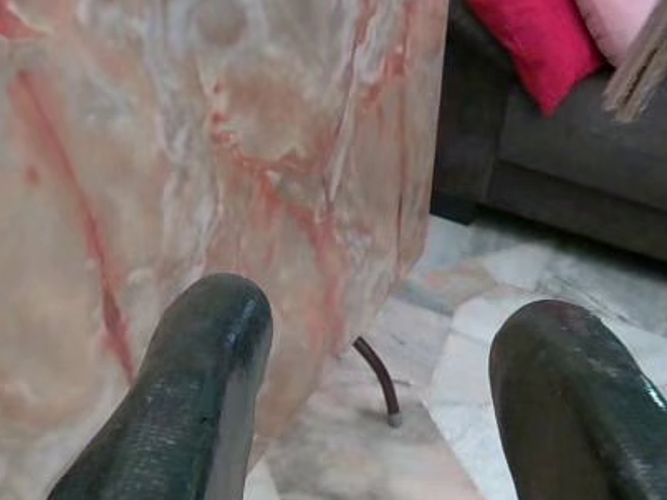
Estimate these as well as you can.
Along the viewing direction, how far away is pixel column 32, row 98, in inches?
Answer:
15.4 in
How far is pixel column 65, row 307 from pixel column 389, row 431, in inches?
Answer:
30.1 in
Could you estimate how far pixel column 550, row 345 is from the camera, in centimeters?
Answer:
8.9 cm
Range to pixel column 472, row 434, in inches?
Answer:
44.0 in
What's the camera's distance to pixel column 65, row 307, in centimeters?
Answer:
44.7 cm
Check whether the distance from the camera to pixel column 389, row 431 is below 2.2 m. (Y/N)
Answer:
Y
